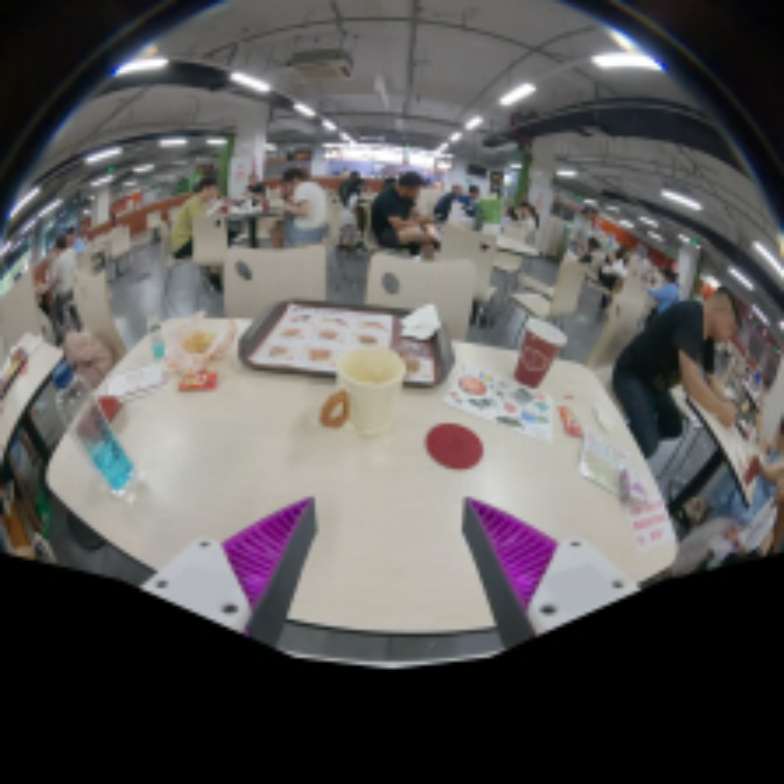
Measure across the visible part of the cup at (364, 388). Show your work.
Real size ≈ 11.3 cm
Edge pixels: (354, 425), (375, 351)
Apparent size = √((375 - 354)² + (425 - 351)²) = 77 px
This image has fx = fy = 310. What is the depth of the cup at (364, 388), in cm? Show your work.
Depth = focal length × real size / apparent size = 310 × 11.3 / 77 = 45.5 cm
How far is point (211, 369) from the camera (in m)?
0.514
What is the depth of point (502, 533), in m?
0.108
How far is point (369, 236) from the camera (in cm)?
257.9
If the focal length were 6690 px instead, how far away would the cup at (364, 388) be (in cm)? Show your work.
Depth = focal length × real size / apparent size = 6690 × 11.3 / 77 = 981.8 cm
